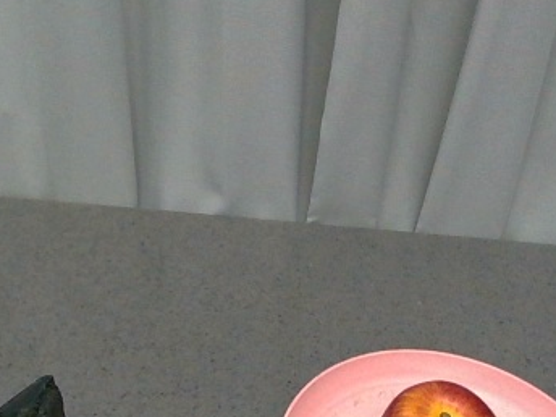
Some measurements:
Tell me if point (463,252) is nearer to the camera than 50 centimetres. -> no
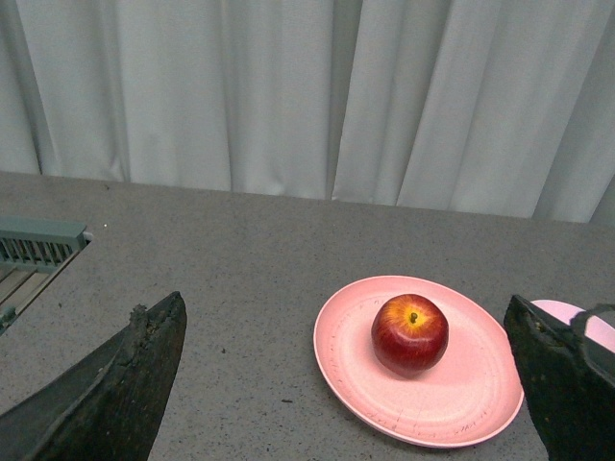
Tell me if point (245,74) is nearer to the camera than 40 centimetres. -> no
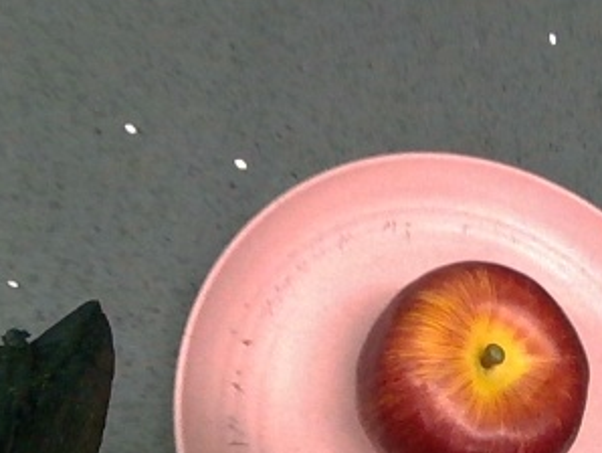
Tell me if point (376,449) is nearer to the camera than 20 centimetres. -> no
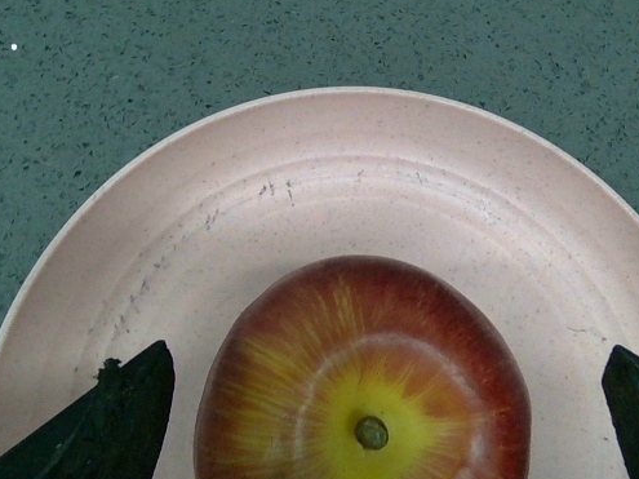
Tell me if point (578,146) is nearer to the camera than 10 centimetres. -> no
